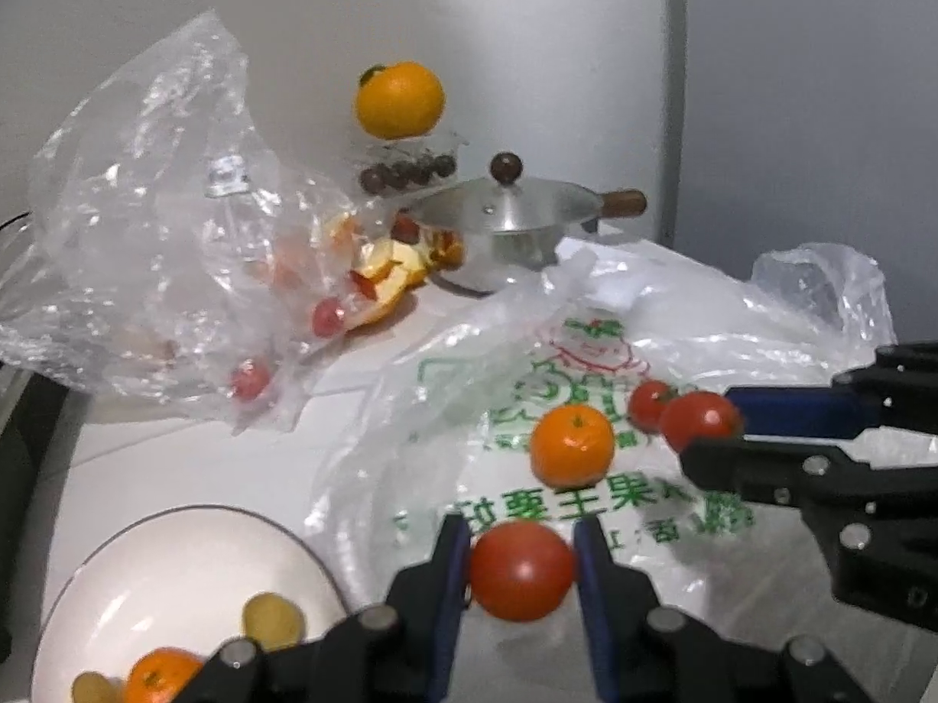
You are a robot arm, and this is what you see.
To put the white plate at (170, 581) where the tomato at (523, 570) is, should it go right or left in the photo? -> right
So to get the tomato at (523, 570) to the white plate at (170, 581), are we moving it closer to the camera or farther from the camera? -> farther
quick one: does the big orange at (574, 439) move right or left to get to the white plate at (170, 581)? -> left
